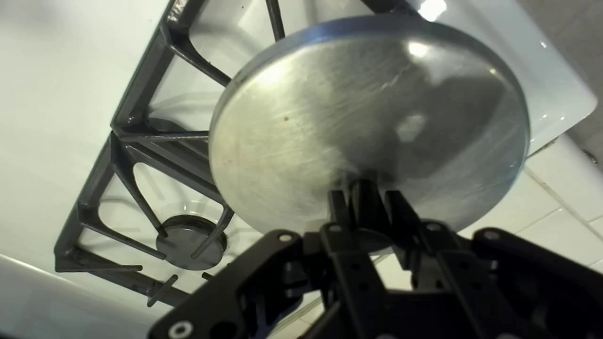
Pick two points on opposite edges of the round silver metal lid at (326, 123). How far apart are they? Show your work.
Actual size ≈ 13.3 cm
Endpoints: (211, 125), (528, 121)
Size in pixels = √((528 - 211)² + (125 - 121)²) = 317 px
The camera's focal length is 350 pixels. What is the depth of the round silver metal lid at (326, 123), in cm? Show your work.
Depth = focal length · actual size / size in pixels = 350 · 13.3 / 317 = 14.7 cm
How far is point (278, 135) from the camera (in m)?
0.151
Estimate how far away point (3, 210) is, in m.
0.394
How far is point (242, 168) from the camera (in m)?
0.165
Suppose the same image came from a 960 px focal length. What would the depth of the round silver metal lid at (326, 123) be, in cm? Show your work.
Depth = focal length · actual size / size in pixels = 960 · 13.3 / 317 = 40.3 cm
